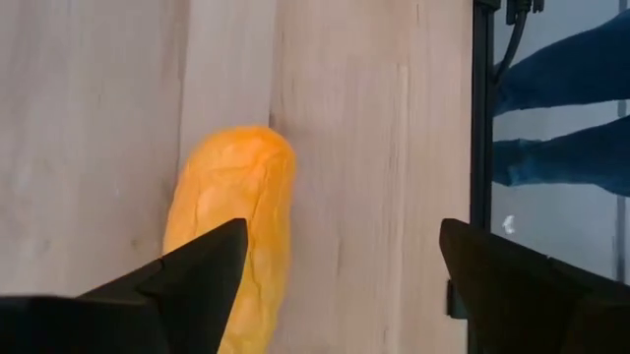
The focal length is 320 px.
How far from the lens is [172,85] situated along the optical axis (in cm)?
16.7

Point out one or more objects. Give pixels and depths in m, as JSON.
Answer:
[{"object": "larger yellow-orange oblong fruit", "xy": [228, 185], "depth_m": 0.130}]

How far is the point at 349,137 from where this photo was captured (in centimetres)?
20.4

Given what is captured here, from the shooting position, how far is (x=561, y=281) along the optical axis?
2.49 inches

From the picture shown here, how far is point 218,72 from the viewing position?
6.92 inches

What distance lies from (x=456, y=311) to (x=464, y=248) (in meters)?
0.169

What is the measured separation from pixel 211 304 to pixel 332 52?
168 mm

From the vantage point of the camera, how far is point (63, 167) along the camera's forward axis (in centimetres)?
15.0

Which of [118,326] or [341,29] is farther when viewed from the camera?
[341,29]

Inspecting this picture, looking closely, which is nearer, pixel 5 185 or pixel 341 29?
pixel 5 185

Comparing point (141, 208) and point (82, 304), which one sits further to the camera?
point (141, 208)

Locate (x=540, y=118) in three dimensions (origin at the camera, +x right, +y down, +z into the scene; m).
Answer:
(1.004, -0.277, 1.420)

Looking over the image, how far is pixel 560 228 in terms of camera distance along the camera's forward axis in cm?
136.7

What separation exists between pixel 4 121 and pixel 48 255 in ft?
0.210

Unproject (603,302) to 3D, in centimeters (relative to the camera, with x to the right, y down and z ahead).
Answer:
(5.1, 2.2, 5.6)

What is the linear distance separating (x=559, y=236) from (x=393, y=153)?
1543mm

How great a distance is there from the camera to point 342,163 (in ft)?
0.663

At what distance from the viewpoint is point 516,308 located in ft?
0.238
